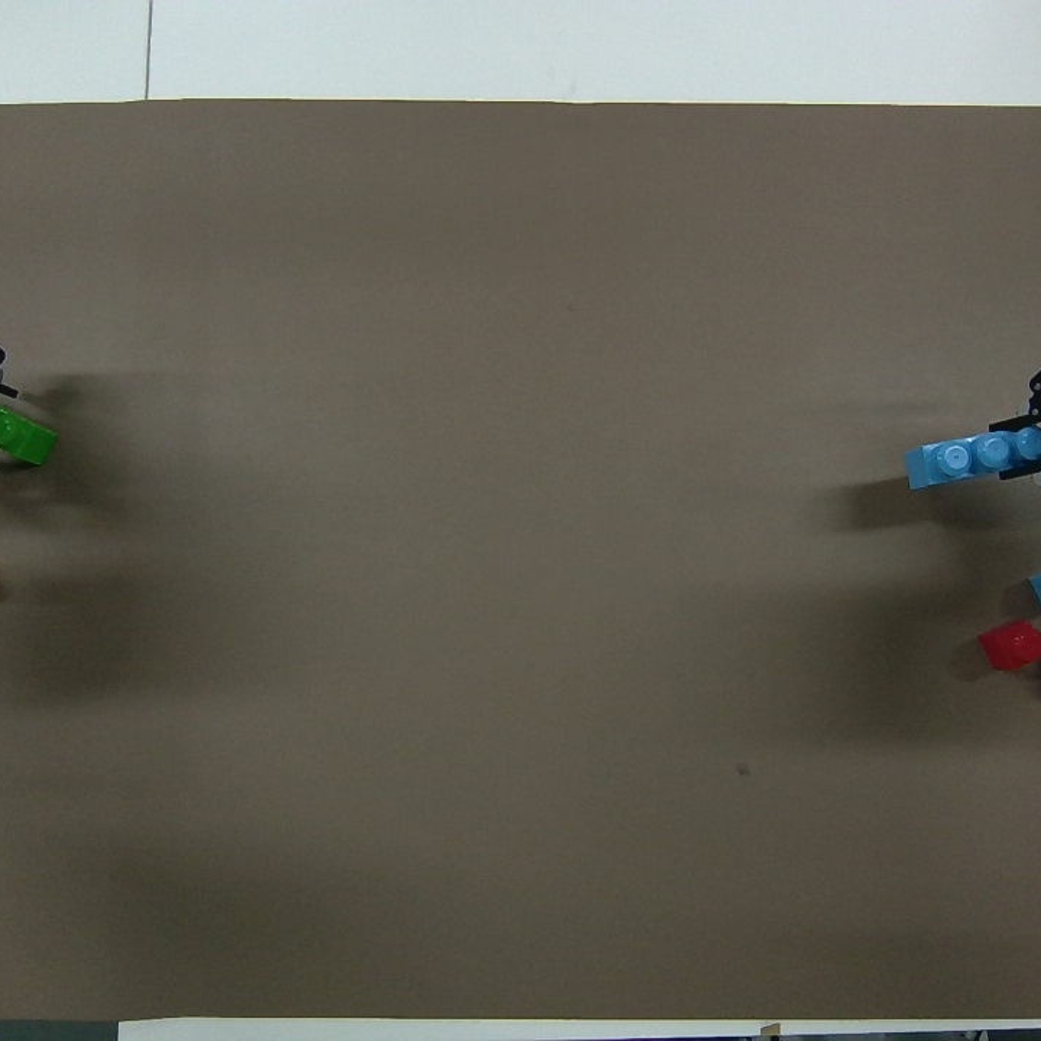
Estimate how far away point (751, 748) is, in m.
0.84
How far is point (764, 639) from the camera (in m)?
0.85
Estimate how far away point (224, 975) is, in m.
0.81
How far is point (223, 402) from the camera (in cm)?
87.3
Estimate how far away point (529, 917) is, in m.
0.82
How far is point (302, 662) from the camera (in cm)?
84.7
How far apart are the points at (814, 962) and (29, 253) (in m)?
0.91
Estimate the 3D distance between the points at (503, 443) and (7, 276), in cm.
46.8
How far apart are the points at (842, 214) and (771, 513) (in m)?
0.28
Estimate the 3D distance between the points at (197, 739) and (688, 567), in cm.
44.3
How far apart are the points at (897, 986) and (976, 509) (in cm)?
40.4
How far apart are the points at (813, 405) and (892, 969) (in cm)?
47.7
